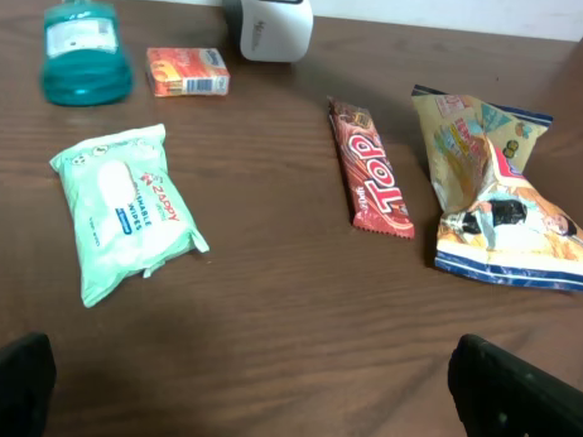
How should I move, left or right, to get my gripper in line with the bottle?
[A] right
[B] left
B
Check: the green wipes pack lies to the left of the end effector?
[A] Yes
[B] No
A
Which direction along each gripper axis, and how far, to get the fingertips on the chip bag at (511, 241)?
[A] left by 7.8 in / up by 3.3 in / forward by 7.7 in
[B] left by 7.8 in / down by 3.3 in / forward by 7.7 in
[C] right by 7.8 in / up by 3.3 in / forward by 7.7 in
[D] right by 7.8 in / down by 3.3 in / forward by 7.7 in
D
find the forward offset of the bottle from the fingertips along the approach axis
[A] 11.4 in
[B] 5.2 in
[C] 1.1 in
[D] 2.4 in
A
